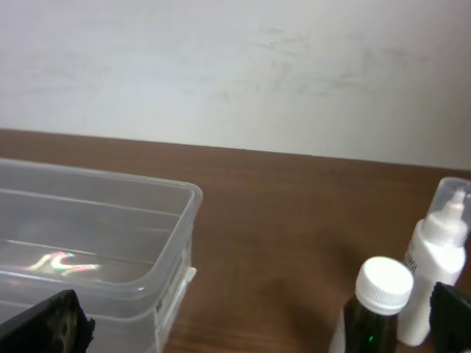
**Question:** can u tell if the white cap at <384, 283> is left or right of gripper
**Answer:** right

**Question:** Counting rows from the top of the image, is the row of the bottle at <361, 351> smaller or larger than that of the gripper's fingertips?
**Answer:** Larger

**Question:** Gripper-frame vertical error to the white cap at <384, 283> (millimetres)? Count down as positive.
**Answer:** 58

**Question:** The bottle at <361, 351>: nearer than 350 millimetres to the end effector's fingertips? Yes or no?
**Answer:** Yes

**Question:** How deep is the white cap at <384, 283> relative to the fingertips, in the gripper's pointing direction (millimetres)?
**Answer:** 78

